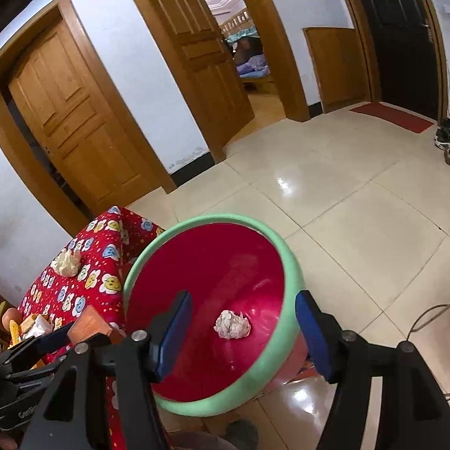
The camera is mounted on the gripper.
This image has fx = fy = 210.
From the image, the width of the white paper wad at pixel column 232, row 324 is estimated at 2.9in.
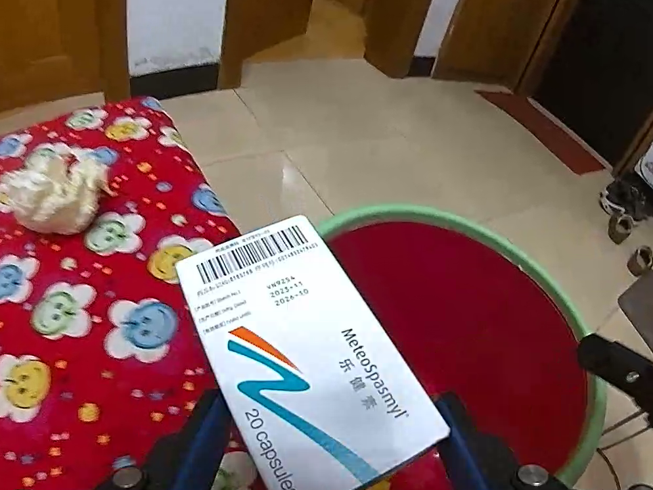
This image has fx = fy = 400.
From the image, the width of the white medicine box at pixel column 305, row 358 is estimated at 1.9in.
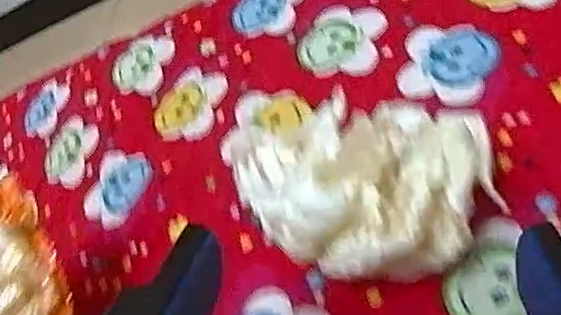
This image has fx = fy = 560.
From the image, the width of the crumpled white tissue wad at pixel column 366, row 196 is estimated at 1.7in.
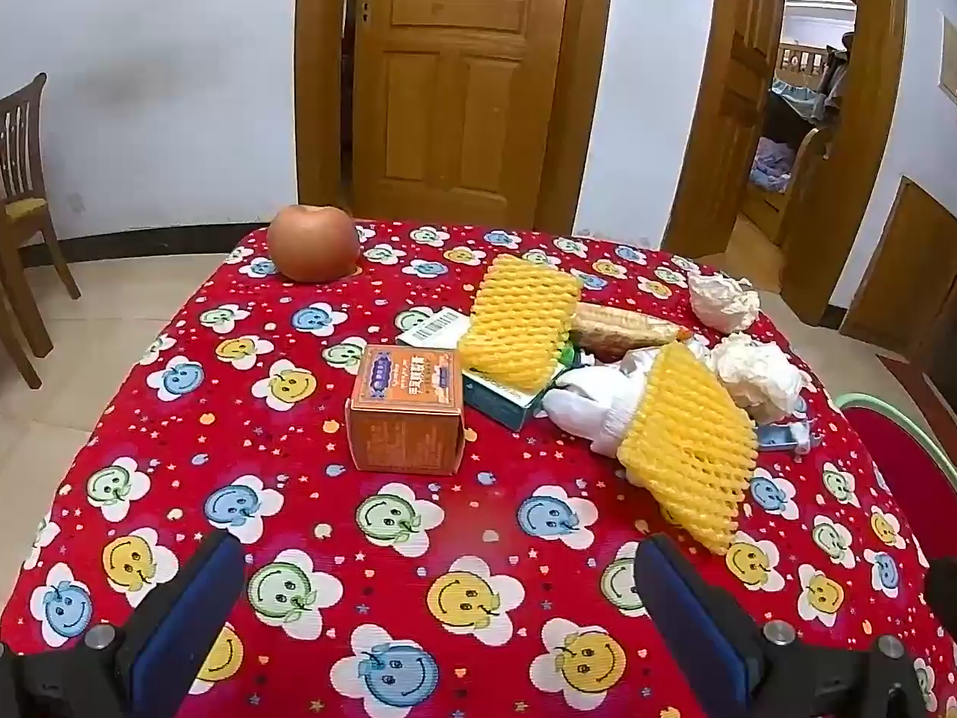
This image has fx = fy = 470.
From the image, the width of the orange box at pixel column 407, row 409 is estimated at 1.9in.
